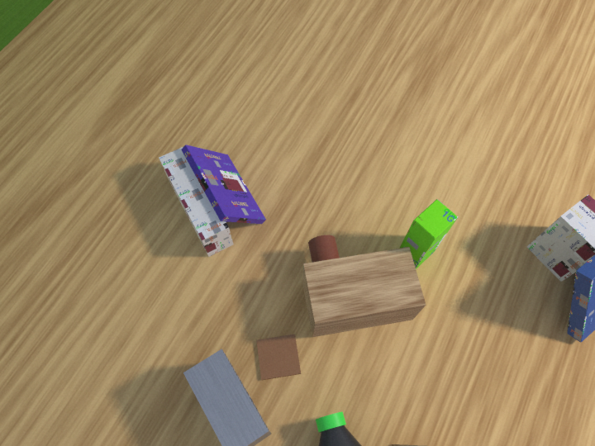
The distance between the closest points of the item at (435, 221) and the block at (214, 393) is 0.242 m.
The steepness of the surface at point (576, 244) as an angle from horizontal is 90 deg.
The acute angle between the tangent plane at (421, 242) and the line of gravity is 0 deg.
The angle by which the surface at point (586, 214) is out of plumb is 90 deg.
